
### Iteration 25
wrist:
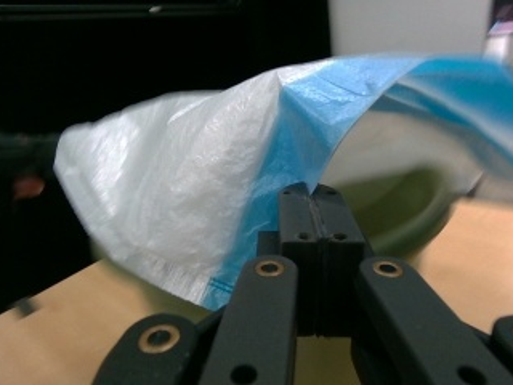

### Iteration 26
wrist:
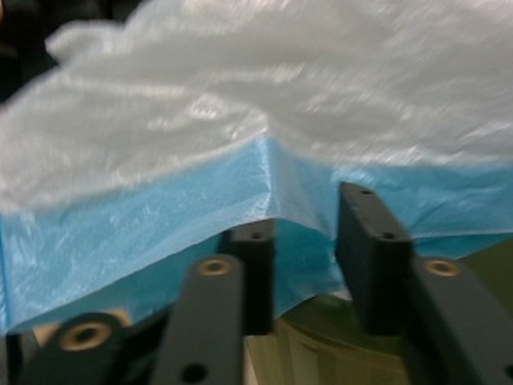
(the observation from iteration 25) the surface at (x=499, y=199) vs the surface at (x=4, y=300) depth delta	0.655 m.
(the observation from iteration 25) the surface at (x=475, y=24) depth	1.462 m.
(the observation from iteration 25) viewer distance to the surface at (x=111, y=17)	1.093 m.
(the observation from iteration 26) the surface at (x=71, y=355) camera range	0.053 m.
